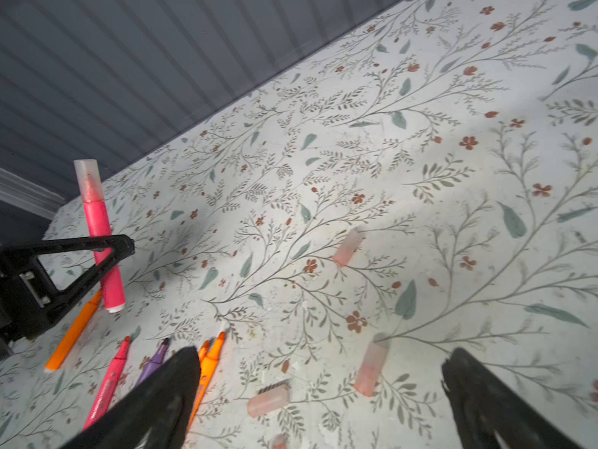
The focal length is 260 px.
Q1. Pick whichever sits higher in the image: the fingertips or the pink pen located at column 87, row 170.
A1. the pink pen located at column 87, row 170

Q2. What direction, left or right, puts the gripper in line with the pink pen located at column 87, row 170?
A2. left

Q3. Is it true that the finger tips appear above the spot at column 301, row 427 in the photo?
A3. yep

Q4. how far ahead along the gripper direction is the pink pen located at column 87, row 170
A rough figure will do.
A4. 16 cm

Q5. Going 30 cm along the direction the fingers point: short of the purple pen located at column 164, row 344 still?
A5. nope

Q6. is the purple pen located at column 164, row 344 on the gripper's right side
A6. nope

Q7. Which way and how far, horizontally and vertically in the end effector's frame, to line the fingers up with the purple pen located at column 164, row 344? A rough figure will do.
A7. 19 cm left; 18 cm down

